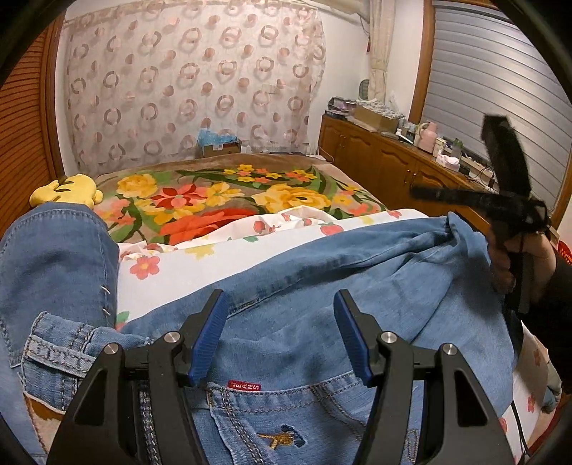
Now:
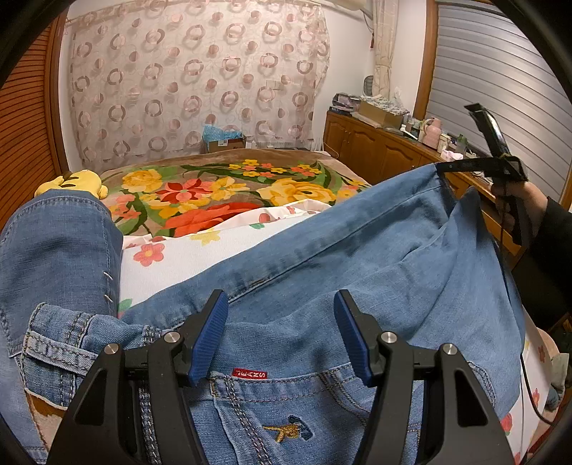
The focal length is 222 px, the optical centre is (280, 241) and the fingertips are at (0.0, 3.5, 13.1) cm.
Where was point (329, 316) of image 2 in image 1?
[321, 331]
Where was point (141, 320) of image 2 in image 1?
[139, 334]
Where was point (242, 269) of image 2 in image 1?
[233, 291]
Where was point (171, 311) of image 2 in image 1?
[166, 328]
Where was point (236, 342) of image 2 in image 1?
[229, 358]
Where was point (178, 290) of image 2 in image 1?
[173, 308]
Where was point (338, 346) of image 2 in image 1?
[328, 361]
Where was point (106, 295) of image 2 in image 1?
[104, 309]
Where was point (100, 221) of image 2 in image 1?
[96, 235]
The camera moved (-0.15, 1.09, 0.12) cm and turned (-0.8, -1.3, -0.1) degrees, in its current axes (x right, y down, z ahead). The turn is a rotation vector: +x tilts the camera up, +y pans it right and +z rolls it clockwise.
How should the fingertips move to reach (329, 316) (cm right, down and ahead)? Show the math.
Same point in image 1: (321, 331)
Lens distortion: too large to triangulate
Depth: about 14.5 cm
Right of the camera: about 3.5 cm
Down from the camera: about 5.2 cm
From the fingertips = (right, down, depth) - fingertips = (3.5, 5.2, 14.5) - (0.0, 3.5, 13.1) = (3.5, 1.7, 1.4) cm
Between the fingers? no
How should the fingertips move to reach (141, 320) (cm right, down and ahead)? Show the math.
Same point in image 1: (139, 334)
Lens distortion: too large to triangulate
Depth: about 12.2 cm
Right of the camera: about -9.5 cm
Down from the camera: about 5.4 cm
From the fingertips = (right, down, depth) - fingertips = (-9.5, 5.4, 12.2) - (0.0, 3.5, 13.1) = (-9.5, 1.9, -0.9) cm
Between the fingers? no
